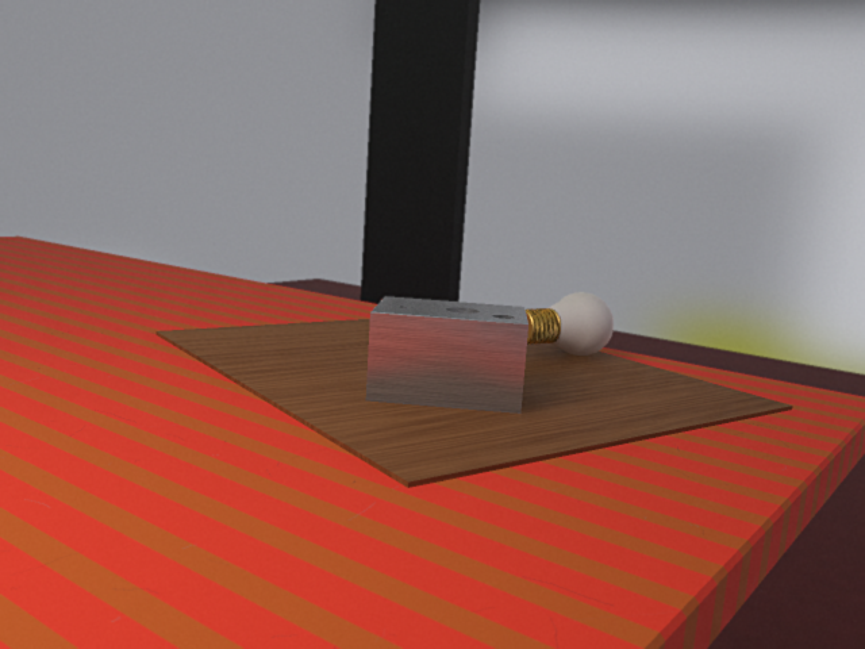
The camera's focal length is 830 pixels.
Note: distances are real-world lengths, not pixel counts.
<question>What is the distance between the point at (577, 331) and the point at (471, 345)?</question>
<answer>approximately 16.6 cm</answer>
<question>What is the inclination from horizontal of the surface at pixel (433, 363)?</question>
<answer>approximately 90 deg</answer>
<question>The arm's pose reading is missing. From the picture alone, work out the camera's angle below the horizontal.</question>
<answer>approximately 10 deg</answer>
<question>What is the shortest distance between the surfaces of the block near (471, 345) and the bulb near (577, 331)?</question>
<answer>approximately 7.1 cm</answer>
